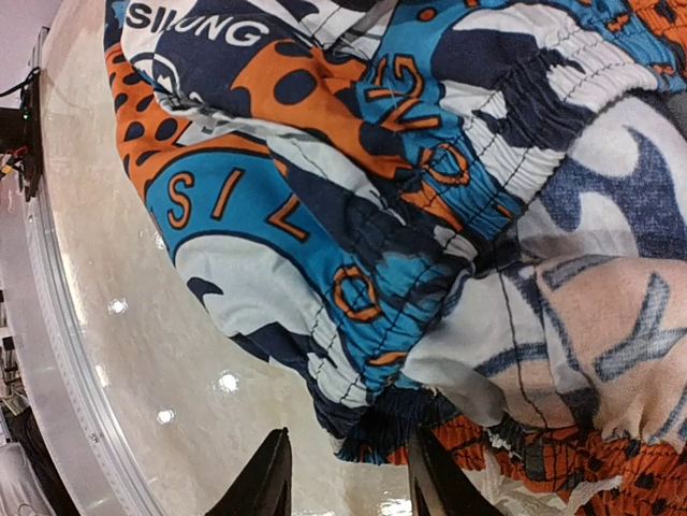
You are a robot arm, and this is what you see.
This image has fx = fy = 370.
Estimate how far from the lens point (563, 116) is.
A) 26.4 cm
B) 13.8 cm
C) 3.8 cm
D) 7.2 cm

D) 7.2 cm

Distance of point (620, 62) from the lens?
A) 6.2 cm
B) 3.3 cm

A) 6.2 cm

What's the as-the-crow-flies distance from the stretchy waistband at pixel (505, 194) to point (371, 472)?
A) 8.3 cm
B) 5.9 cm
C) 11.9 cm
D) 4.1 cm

C) 11.9 cm

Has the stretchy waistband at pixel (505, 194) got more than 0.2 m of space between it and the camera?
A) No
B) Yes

A) No

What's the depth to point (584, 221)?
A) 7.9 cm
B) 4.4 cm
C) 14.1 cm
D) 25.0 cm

A) 7.9 cm

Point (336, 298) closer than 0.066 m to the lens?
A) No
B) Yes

A) No

